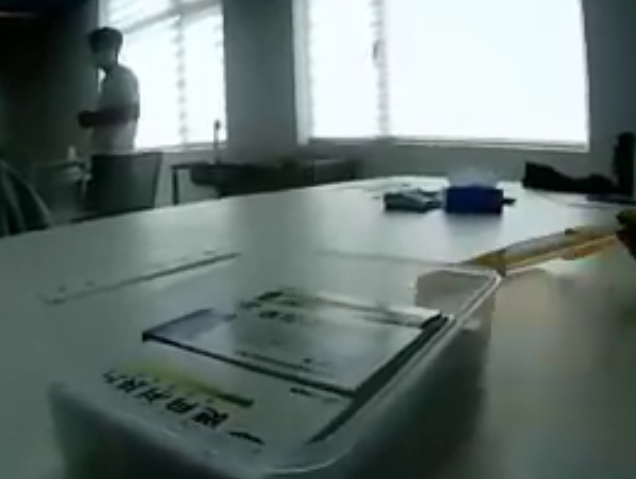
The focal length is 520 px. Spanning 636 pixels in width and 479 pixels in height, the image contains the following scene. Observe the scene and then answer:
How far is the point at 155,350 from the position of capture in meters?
0.230

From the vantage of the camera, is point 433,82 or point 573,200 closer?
point 573,200

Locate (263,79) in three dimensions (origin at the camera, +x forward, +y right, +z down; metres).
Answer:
(3.496, -0.367, -1.112)

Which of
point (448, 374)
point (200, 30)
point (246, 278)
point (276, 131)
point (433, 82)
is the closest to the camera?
point (448, 374)

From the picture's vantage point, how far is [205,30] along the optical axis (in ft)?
12.649

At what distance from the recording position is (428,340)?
0.243 m

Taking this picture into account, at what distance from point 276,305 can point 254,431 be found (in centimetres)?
13.3

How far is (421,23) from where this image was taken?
275.4 centimetres

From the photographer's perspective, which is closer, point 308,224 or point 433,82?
point 308,224

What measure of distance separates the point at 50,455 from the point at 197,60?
4120mm

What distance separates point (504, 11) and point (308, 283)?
244.4cm

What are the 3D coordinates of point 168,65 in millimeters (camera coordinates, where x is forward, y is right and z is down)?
(4186, -1272, -1515)

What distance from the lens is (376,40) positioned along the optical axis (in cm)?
295.7

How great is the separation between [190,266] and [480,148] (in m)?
2.250

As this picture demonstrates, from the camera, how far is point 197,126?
4093 millimetres

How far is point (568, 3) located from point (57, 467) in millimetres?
2737

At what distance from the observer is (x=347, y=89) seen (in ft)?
10.387

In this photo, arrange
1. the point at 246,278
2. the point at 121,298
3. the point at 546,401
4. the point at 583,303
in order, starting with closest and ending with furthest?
the point at 546,401, the point at 583,303, the point at 121,298, the point at 246,278

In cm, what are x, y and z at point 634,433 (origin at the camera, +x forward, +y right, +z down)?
(24.3, 18.4, 10.7)

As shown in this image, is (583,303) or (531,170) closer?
(583,303)

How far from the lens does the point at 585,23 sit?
213.1 centimetres

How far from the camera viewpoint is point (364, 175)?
3.123m

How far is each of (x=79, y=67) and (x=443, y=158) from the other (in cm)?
424.6
